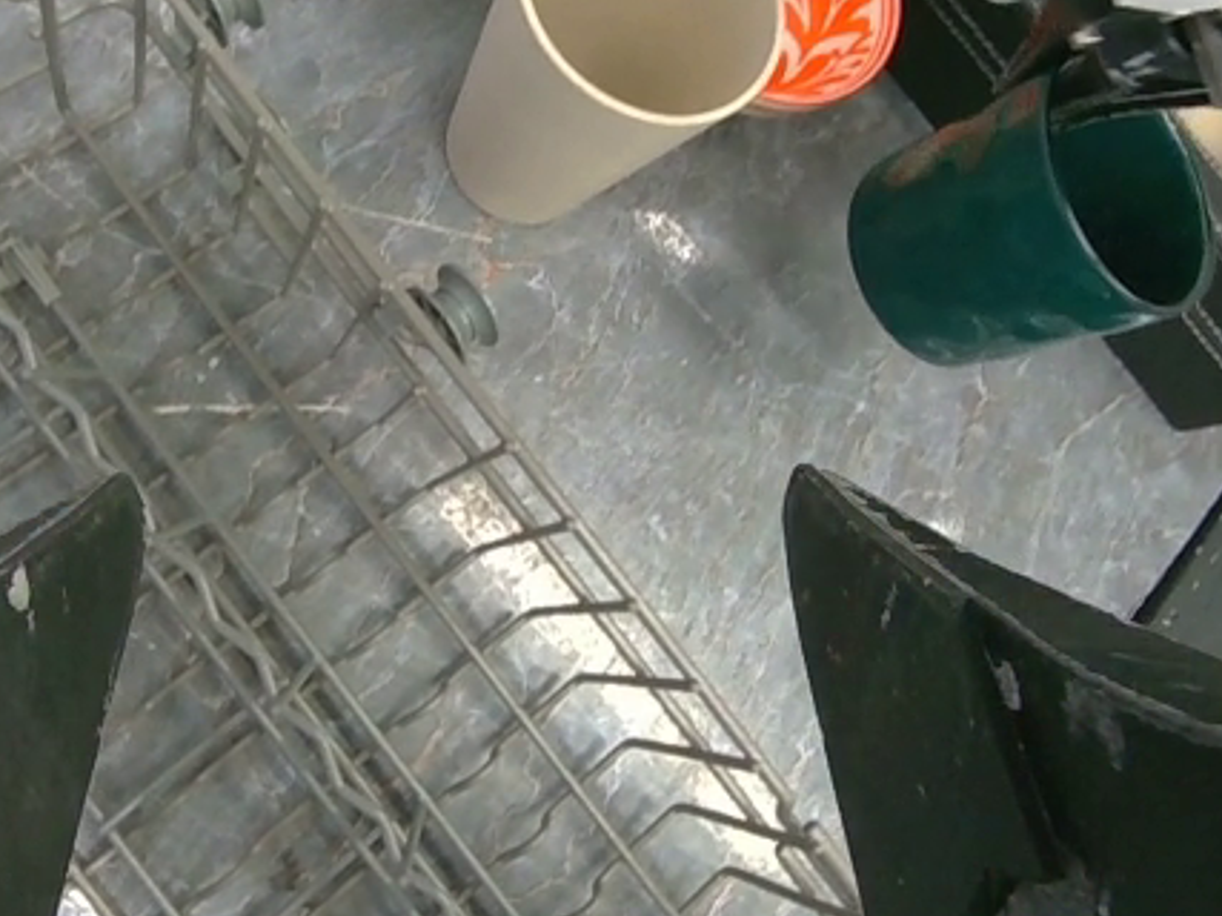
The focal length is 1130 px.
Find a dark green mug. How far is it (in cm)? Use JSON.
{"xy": [1020, 230], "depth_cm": 34.3}
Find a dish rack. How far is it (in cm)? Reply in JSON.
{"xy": [422, 788], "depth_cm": 38.0}
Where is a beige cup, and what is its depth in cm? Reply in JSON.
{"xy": [633, 30], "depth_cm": 40.7}
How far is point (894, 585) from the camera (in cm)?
11.0
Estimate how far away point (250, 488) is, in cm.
39.2
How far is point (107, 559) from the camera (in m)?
0.135
